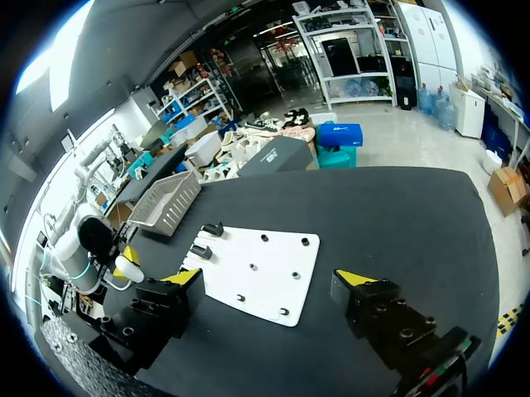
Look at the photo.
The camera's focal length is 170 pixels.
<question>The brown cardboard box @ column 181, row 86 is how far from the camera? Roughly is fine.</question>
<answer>280 centimeters</answer>
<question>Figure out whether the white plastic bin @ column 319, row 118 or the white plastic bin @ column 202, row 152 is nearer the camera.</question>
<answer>the white plastic bin @ column 319, row 118</answer>
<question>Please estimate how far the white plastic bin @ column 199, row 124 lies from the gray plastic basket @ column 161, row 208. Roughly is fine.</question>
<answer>230 centimeters</answer>
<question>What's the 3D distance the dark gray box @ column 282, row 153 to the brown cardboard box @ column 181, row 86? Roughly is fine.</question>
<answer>371 centimeters</answer>
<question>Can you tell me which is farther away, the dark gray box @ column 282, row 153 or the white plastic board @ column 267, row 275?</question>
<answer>the dark gray box</answer>
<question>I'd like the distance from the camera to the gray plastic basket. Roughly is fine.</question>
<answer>67 centimeters</answer>
